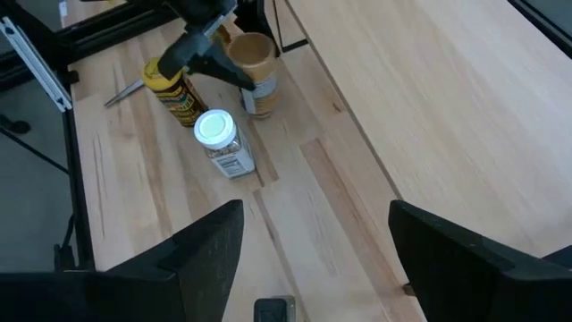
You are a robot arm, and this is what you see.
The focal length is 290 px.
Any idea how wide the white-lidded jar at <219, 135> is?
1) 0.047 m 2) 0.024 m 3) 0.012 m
1
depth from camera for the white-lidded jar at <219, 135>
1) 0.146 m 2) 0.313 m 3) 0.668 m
2
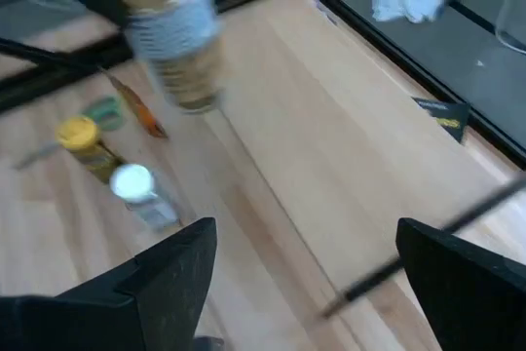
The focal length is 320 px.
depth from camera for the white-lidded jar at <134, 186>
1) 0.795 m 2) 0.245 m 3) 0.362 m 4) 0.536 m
3
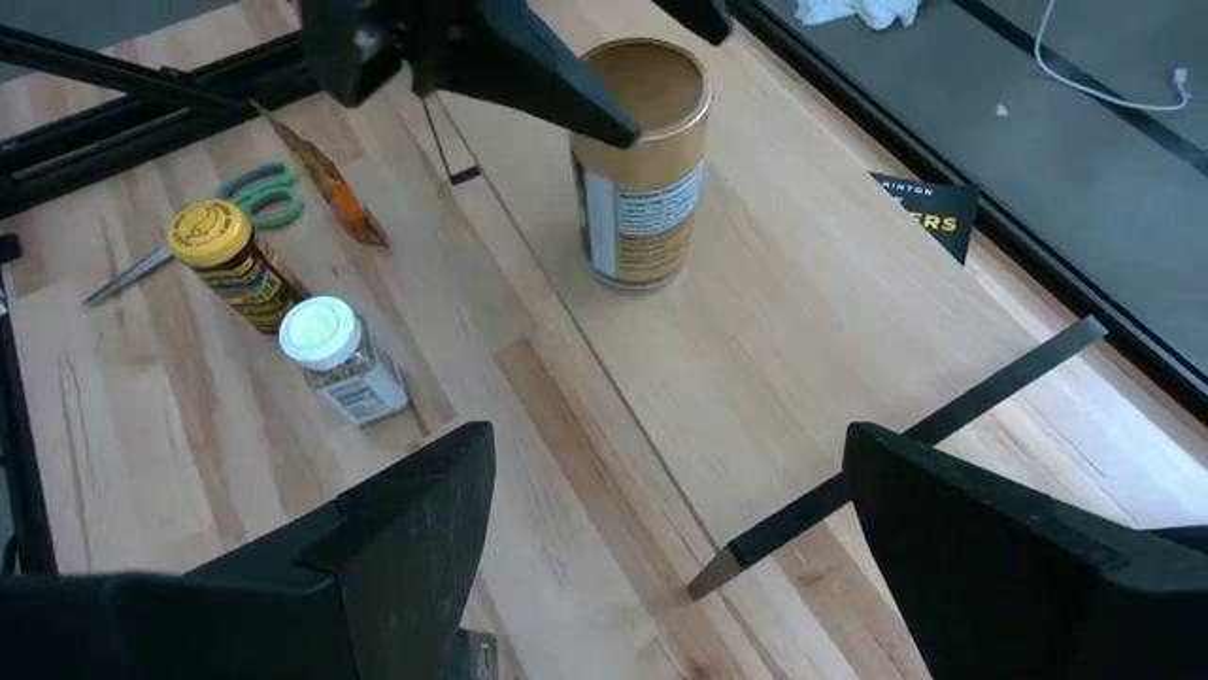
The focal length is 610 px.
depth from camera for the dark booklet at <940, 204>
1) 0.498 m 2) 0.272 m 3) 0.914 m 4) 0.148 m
1
